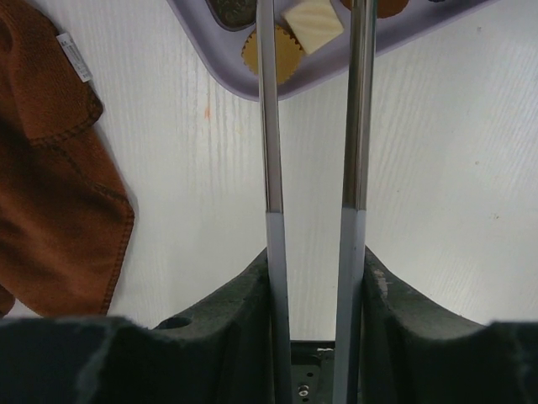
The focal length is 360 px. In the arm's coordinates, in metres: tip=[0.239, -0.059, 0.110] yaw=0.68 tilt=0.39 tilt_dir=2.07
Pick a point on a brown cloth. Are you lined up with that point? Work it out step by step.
Brown cloth: at (47, 212)
Going straight down, the gripper lands at: (306, 157)
Error right in the image: about -0.155 m
Error up in the image: about -0.018 m
Image right, in the arm's axes = (cos(yaw), sin(yaw)) = (cos(0.68), sin(0.68)) = (0.778, 0.629)
Image up, in the arm's axes = (-sin(yaw), cos(yaw)) = (-0.629, 0.778)
Move = error right * image right + error up * image up = -0.155 * (0.778, 0.629) + (-0.018) * (-0.629, 0.778) = (-0.109, -0.111) m
New position = tip + move = (0.239, -0.059) + (-0.109, -0.111) = (0.130, -0.170) m
Distance to move = sqrt((-0.109)^2 + (-0.111)^2) = 0.156 m
Lined up (within 0.02 m)? 0.156 >= 0.02, so no
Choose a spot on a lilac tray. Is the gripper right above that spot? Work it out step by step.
Lilac tray: at (218, 44)
Going straight down, the gripper lands at: (306, 157)
Error right in the image: about -0.046 m
Error up in the image: about 0.070 m
Image right, in the arm's axes = (cos(yaw), sin(yaw)) = (cos(0.68), sin(0.68)) = (0.778, 0.629)
Image up, in the arm's axes = (-sin(yaw), cos(yaw)) = (-0.629, 0.778)
Move = error right * image right + error up * image up = -0.046 * (0.778, 0.629) + 0.070 * (-0.629, 0.778) = (-0.080, 0.026) m
New position = tip + move = (0.239, -0.059) + (-0.080, 0.026) = (0.159, -0.033) m
Distance to move = sqrt((-0.080)^2 + 0.026^2) = 0.084 m
Lined up (within 0.02 m)? 0.084 >= 0.02, so no
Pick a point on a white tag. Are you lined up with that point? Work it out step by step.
White tag: at (65, 38)
Going straight down, the gripper lands at: (306, 157)
Error right in the image: about -0.125 m
Error up in the image: about 0.074 m
Image right, in the arm's axes = (cos(yaw), sin(yaw)) = (cos(0.68), sin(0.68)) = (0.778, 0.629)
Image up, in the arm's axes = (-sin(yaw), cos(yaw)) = (-0.629, 0.778)
Move = error right * image right + error up * image up = -0.125 * (0.778, 0.629) + 0.074 * (-0.629, 0.778) = (-0.144, -0.021) m
New position = tip + move = (0.239, -0.059) + (-0.144, -0.021) = (0.095, -0.080) m
Distance to move = sqrt((-0.144)^2 + (-0.021)^2) = 0.146 m
Lined up (within 0.02 m)? 0.146 >= 0.02, so no
